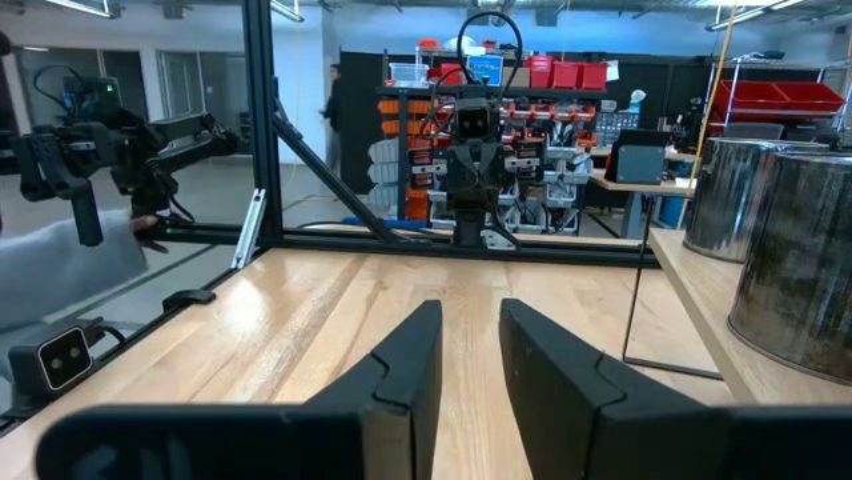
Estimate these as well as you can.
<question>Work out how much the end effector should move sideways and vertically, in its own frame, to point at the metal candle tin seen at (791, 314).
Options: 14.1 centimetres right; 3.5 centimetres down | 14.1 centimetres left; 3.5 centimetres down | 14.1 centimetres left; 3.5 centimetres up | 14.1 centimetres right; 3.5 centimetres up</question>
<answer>14.1 centimetres right; 3.5 centimetres down</answer>
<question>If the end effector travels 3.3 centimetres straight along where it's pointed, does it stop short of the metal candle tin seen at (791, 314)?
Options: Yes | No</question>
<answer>Yes</answer>
